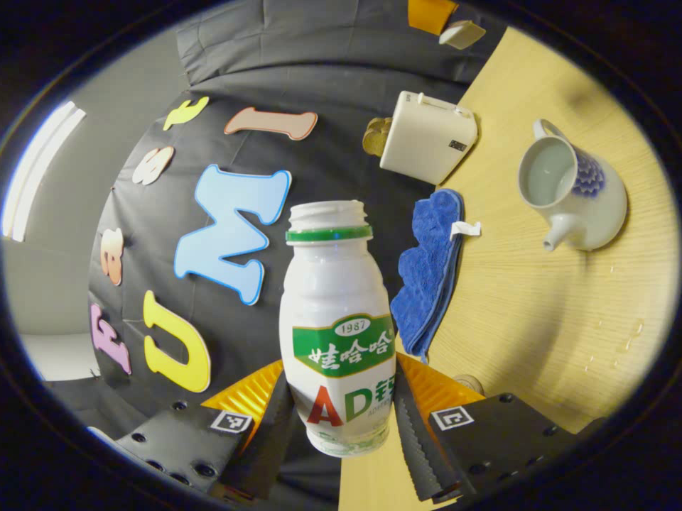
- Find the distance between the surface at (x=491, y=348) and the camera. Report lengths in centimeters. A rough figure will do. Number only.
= 20
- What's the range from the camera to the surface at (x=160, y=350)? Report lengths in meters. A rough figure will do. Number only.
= 0.53
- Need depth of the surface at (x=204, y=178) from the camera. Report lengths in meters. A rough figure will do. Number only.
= 0.58
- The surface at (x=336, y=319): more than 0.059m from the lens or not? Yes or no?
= yes
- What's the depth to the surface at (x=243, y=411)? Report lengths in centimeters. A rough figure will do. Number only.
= 7
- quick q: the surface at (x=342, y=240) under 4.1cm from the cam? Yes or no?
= no
